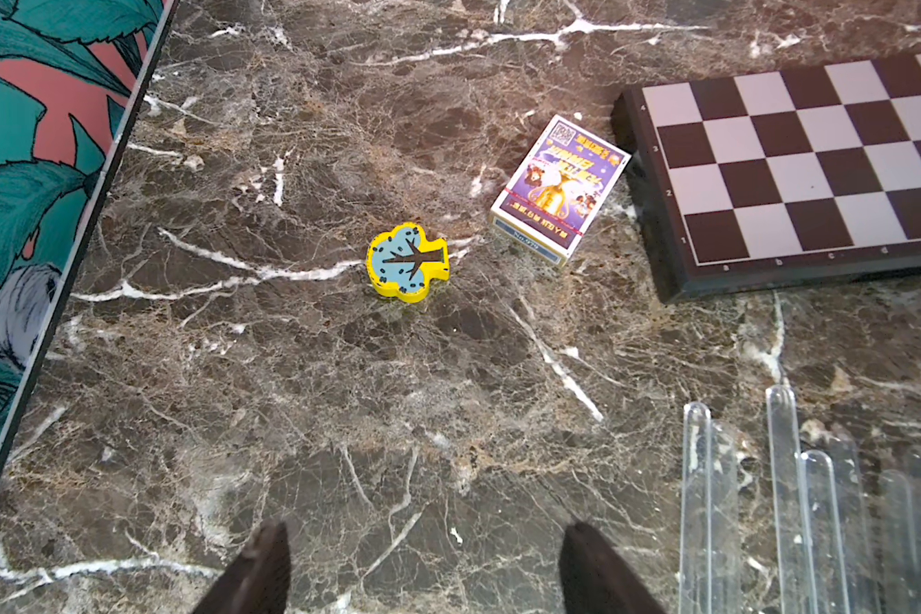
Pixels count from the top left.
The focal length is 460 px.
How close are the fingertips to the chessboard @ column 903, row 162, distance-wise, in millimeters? 391
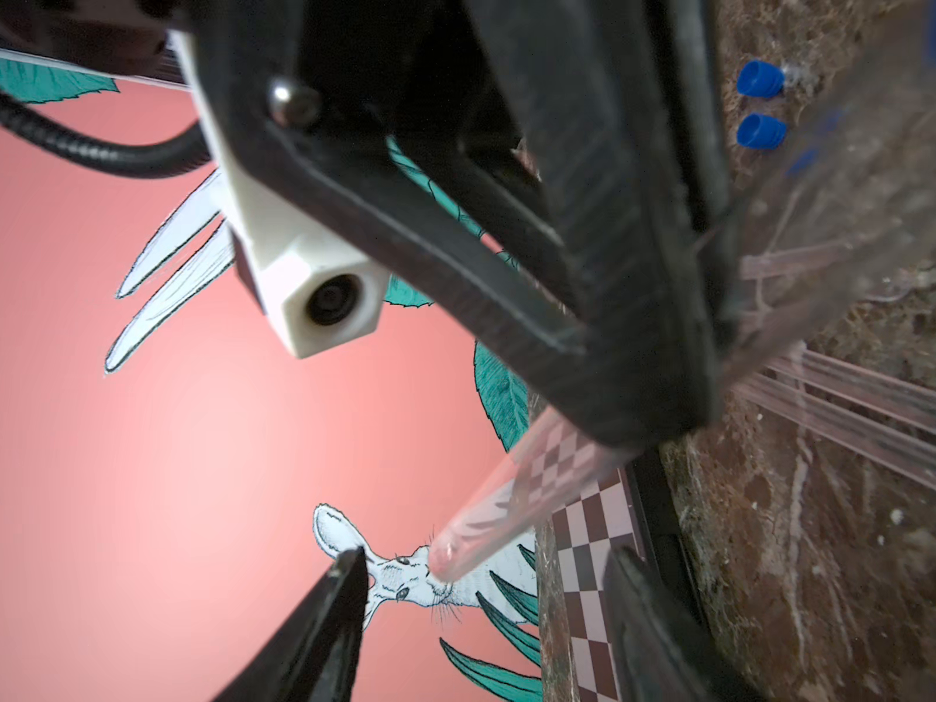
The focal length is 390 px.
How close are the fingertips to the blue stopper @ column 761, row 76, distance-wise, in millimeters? 265
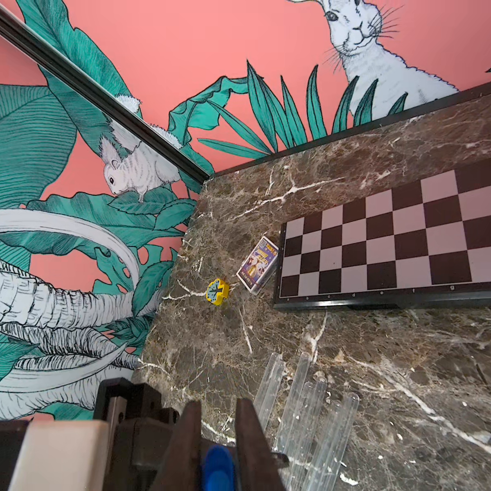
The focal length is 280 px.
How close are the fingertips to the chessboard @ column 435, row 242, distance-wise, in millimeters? 322
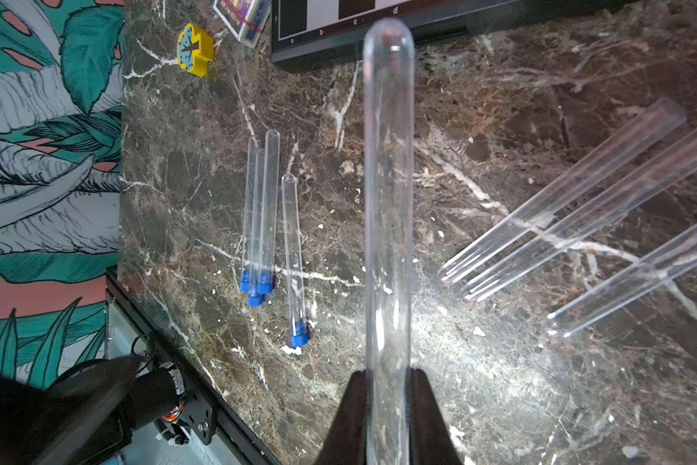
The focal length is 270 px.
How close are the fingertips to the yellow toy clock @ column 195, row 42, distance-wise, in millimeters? 401
